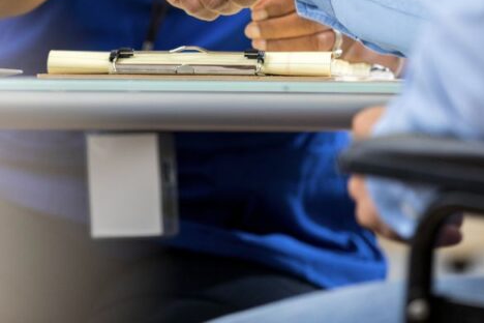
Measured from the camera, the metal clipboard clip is 1.38 meters away.
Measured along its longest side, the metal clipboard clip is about 0.11 meters.
